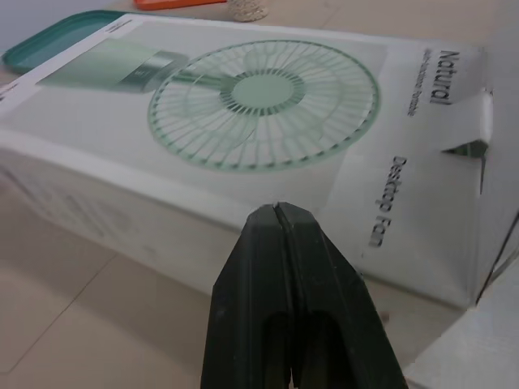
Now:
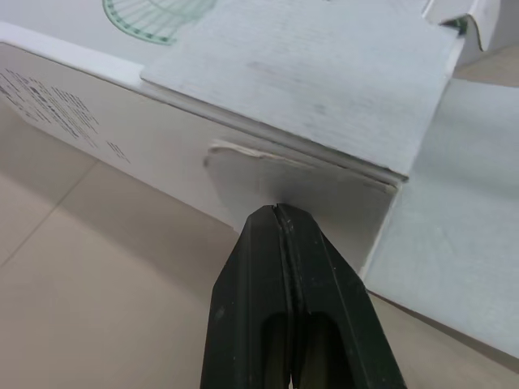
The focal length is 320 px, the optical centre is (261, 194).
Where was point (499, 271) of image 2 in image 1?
out of view
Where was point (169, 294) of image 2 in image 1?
out of view
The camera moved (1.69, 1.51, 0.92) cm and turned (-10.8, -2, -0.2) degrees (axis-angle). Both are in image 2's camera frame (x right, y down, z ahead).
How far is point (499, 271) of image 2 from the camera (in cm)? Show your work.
In image 1: out of view, so can't triangulate
Estimated depth ≈ 13.8 cm
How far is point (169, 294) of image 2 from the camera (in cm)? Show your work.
In image 1: out of view, so can't triangulate
Estimated depth ≈ 15.5 cm
